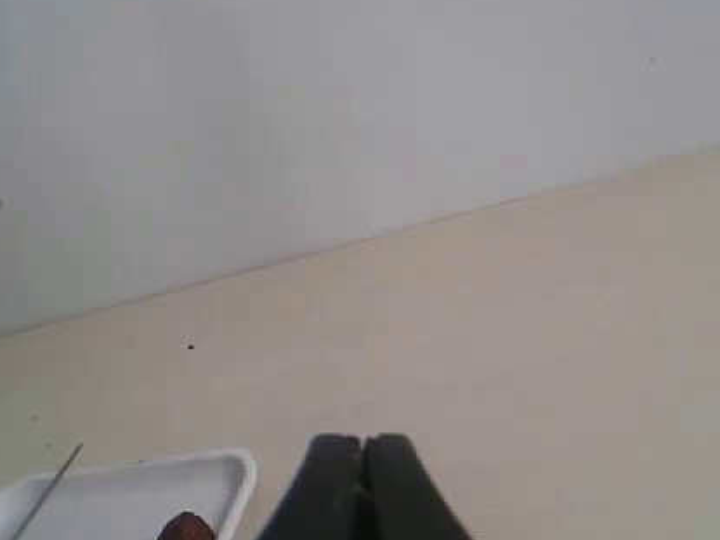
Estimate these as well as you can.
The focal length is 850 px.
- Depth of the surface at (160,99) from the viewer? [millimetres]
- 672 mm
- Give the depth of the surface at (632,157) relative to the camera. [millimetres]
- 661 mm
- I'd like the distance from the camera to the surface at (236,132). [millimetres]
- 680 mm
